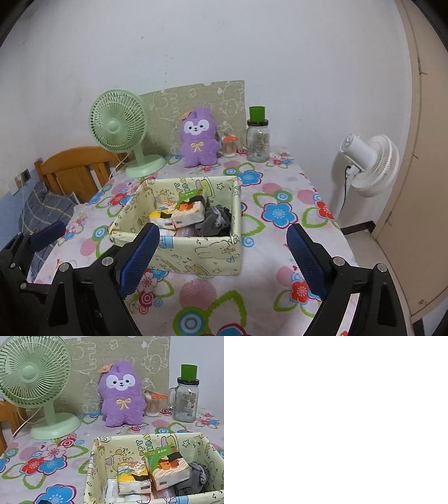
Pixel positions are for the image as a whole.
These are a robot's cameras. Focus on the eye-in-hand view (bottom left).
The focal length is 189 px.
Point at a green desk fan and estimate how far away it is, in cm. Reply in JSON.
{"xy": [31, 377], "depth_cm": 38.3}
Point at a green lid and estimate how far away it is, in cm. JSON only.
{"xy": [189, 372], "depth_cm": 52.4}
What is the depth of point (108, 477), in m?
0.348
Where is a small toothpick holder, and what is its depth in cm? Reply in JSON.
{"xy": [153, 405], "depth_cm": 62.1}
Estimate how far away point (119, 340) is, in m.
0.570
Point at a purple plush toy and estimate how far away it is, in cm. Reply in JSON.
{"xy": [119, 396], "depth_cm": 55.2}
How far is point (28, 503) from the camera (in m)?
0.309
